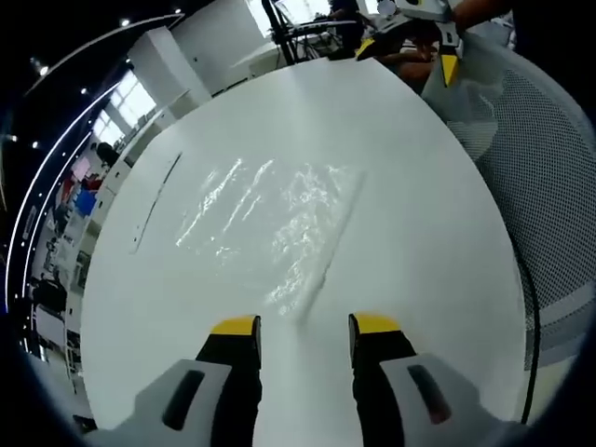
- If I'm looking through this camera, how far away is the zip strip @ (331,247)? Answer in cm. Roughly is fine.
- Roughly 18 centimeters.
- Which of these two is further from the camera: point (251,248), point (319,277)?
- Point (251,248).
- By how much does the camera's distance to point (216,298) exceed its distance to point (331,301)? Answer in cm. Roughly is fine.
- Roughly 4 centimeters.
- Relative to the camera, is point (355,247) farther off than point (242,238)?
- No.
